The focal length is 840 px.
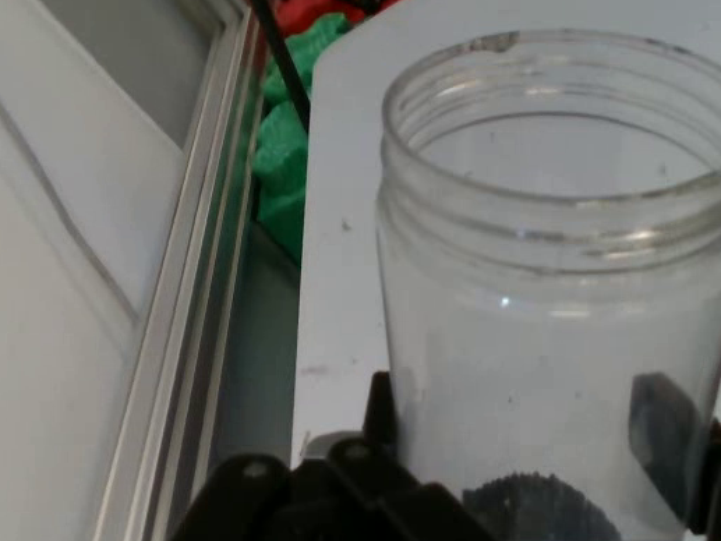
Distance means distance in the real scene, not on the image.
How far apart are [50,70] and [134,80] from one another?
129 mm

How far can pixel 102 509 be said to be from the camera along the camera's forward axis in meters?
0.585

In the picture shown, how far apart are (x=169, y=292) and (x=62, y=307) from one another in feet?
0.285

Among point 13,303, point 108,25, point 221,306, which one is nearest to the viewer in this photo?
point 13,303

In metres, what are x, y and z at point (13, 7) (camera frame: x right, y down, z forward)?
(-0.324, -0.246, 0.794)

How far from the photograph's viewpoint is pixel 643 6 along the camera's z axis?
1.889 ft

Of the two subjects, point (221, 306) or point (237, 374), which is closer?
point (221, 306)

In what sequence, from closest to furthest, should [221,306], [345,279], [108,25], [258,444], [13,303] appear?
[345,279] → [13,303] → [221,306] → [258,444] → [108,25]

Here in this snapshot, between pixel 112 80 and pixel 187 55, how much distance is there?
0.182 meters

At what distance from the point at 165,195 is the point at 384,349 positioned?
0.445 m

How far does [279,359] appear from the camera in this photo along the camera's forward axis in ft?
3.074

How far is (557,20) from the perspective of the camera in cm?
62.7

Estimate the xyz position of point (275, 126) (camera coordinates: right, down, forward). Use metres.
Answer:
(-0.092, -0.156, 0.908)

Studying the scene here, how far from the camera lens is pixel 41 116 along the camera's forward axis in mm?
765

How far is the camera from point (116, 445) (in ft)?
2.040

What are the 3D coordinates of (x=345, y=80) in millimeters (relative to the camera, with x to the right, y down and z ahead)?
(-14, -173, 763)

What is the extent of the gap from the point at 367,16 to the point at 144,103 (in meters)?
0.266

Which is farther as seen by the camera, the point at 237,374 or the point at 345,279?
the point at 237,374

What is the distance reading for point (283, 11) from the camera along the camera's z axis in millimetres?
1109

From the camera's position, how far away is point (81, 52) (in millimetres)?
861

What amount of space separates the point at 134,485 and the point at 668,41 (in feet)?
1.497

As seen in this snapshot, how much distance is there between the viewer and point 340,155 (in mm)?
681

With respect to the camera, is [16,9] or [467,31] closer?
[467,31]
